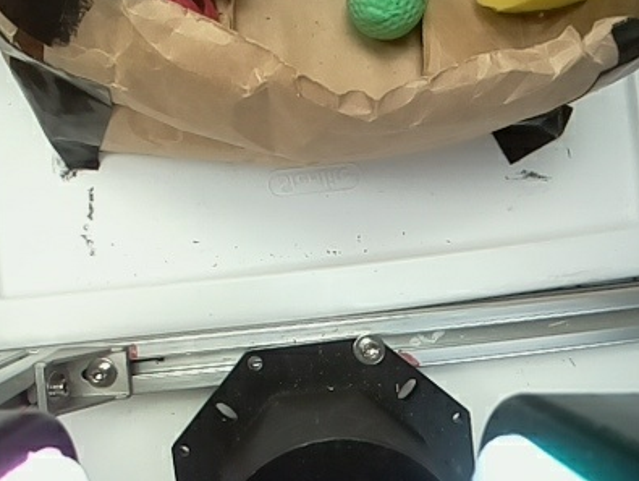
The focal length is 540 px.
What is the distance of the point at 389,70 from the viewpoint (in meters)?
0.30

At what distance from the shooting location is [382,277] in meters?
0.30

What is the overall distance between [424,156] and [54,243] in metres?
0.21

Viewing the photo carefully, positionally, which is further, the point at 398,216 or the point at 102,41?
the point at 398,216

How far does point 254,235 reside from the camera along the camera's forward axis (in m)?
0.29

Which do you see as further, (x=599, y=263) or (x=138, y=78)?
(x=599, y=263)

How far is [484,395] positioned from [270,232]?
153mm

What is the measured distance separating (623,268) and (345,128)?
21.5 cm

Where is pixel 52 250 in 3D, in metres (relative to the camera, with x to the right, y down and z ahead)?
(-0.151, 0.005, 0.288)

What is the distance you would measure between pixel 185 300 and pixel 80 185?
3.50 inches

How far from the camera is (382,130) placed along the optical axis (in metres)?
0.18

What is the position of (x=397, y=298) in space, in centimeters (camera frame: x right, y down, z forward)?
(4.3, 3.2, 29.8)

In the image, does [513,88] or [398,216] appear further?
[398,216]

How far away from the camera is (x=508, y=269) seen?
0.995 ft

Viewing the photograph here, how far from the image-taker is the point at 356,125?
17.7cm

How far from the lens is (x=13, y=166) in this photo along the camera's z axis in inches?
11.40

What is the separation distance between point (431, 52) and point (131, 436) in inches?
10.96

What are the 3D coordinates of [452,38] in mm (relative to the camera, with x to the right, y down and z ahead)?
(72, -109, 296)

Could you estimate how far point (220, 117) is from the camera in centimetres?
17.5

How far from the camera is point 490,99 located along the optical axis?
0.575 feet

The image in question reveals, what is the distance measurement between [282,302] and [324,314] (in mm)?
24
